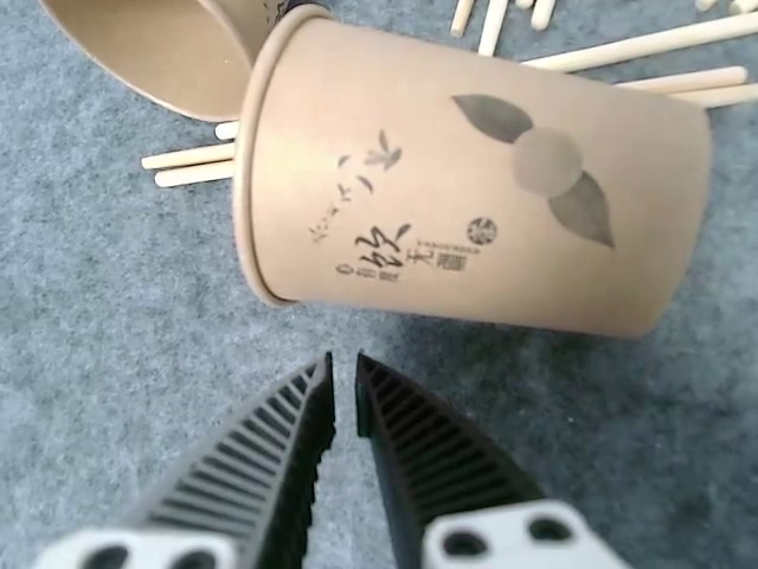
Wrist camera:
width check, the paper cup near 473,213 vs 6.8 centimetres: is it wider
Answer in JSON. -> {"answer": false}
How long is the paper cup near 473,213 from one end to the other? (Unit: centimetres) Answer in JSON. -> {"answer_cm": 8.0}
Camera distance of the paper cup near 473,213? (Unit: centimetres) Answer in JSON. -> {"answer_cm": 9.2}
